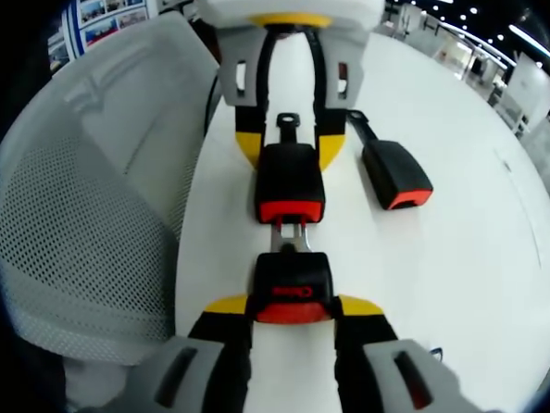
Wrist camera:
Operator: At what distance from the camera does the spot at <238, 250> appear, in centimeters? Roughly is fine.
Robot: roughly 15 cm
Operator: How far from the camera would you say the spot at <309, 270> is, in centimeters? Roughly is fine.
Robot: roughly 11 cm
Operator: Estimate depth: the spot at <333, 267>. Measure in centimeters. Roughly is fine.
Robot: roughly 14 cm
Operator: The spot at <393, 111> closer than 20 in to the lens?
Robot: yes
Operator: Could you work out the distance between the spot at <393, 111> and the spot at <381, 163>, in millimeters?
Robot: roughly 176 mm
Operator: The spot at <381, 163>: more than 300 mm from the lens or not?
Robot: no
